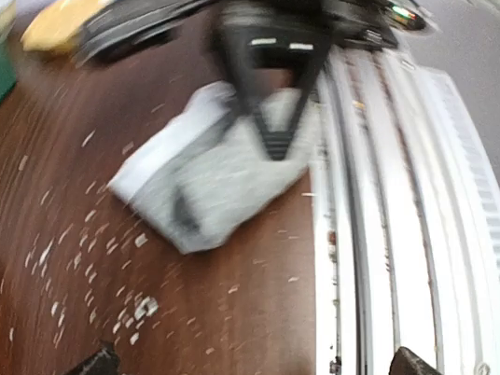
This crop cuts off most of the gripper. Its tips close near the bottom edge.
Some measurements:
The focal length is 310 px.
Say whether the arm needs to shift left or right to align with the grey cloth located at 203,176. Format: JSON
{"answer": "left"}
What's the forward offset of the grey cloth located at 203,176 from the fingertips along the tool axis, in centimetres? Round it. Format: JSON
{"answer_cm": 9}
